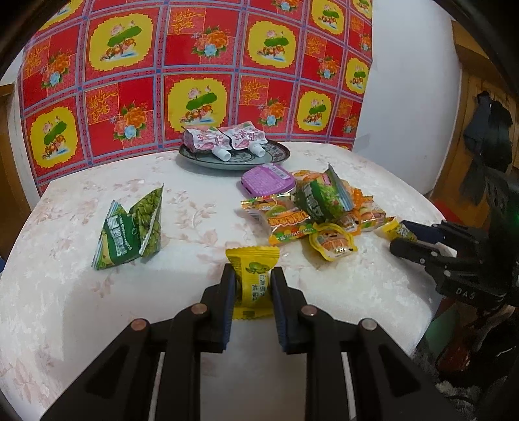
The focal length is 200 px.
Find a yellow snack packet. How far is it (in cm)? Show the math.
Position in the image: (253, 263)
Opposite edges: (252, 246), (259, 317)
Size in pixels = sqrt((259 - 252)^2 + (317 - 246)^2) = 71 px
Real size ≈ 4.2 cm
Distance from the camera = focal length * real size / size in pixels = 200 * 4.2 / 71 = 11.8 cm
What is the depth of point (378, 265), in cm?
14.5
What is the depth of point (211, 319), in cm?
7.4
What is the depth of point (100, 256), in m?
0.112
